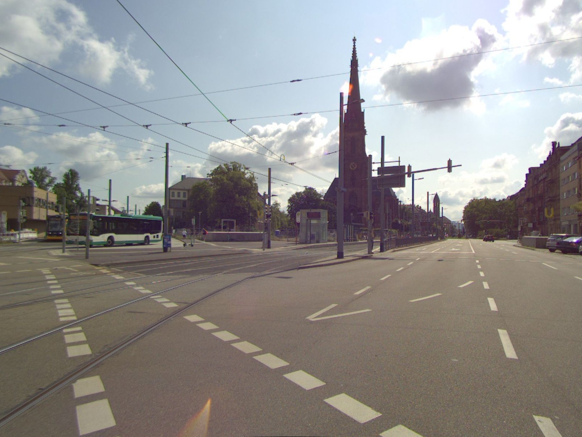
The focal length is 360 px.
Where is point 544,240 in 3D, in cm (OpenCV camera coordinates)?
(2402, 203, 3378)

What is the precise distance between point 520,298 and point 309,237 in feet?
123

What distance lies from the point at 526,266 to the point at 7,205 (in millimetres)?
64071

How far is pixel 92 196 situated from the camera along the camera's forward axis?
1956 cm

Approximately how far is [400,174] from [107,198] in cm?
3375

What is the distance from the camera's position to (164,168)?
26428mm

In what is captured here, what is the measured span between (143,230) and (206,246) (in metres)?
14.1

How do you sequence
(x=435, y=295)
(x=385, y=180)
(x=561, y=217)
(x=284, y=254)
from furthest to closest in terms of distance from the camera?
(x=561, y=217)
(x=385, y=180)
(x=284, y=254)
(x=435, y=295)

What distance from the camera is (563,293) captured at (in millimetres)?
9007

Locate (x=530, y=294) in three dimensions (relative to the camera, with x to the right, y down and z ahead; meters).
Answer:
(5.83, 1.78, 8.69)

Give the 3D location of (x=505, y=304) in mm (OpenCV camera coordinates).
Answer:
(4598, 1761, 7635)

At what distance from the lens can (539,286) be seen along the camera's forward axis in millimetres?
9888

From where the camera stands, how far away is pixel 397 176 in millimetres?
25818

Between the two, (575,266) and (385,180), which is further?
(385,180)

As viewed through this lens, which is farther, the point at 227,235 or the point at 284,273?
the point at 227,235

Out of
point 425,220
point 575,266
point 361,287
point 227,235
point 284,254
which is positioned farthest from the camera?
point 425,220

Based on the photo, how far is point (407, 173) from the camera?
25.5 m

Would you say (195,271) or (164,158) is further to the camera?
(164,158)

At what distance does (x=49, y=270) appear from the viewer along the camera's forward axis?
1369cm

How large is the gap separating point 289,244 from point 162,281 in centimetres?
2327

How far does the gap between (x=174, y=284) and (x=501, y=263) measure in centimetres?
1430

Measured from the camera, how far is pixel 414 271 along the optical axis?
1349cm

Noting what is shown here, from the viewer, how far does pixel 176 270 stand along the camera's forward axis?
13.7 metres
